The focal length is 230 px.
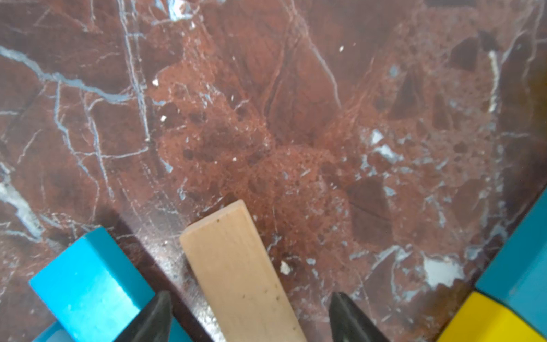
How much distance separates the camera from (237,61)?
106mm

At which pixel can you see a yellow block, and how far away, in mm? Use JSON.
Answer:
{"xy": [483, 337], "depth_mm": 113}

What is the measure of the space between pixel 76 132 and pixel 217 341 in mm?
113

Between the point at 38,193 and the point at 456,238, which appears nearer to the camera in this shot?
the point at 38,193

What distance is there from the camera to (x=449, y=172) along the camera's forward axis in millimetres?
124

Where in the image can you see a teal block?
(539,247)

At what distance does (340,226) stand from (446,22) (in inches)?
4.11

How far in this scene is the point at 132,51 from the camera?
9.9 cm

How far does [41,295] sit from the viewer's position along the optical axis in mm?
84

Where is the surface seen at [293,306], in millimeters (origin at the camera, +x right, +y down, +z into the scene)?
(9, 61, 115)

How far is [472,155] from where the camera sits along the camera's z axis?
0.410 ft

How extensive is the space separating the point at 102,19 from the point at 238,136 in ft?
0.259

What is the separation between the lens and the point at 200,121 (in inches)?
4.13

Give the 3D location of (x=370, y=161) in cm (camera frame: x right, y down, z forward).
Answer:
(4.6, -0.4, 11.7)

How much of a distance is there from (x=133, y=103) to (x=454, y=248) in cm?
16.9

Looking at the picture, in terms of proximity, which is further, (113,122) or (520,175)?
(520,175)

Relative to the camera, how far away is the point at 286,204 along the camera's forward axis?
0.369 ft

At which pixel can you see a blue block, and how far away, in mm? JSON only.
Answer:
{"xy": [86, 276], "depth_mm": 86}

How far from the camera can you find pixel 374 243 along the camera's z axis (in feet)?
0.392

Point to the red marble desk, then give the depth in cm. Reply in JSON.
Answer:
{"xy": [283, 87], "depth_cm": 11.0}
